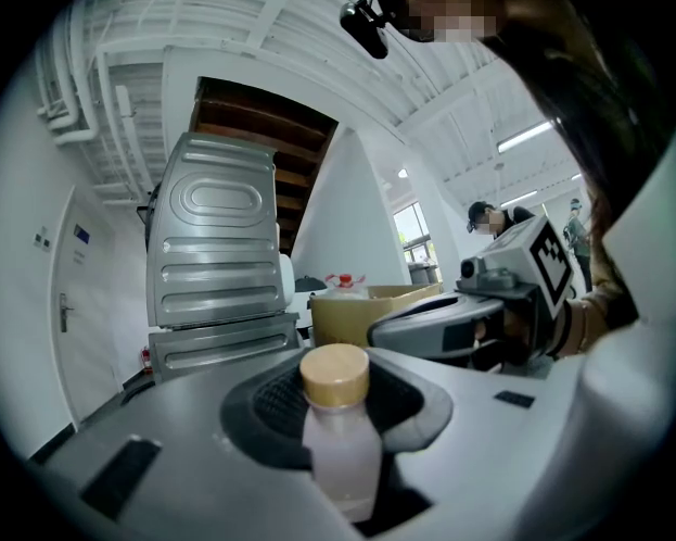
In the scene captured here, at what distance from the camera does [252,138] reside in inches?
42.01

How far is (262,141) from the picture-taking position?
3.674ft

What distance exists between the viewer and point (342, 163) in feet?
4.738

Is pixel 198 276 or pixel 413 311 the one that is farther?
pixel 198 276

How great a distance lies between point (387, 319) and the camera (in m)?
0.139

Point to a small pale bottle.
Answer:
(343, 448)

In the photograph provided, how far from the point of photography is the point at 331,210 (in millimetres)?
1619

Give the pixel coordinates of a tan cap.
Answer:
(335, 376)

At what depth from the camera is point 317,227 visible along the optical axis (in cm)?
182.9

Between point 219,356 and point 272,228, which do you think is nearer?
point 219,356

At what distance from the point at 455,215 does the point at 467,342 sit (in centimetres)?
476.5

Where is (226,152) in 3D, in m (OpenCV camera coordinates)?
(-0.488, -0.514, 0.541)

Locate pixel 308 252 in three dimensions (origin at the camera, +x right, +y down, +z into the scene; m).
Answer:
(-0.365, -0.223, 2.016)

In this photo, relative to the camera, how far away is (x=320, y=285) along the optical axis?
4.771 feet

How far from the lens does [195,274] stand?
16.53 inches

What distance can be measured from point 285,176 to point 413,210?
5.050 meters

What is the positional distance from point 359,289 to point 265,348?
0.492m

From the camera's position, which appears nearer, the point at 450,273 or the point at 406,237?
the point at 450,273

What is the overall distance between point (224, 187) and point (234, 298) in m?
0.428
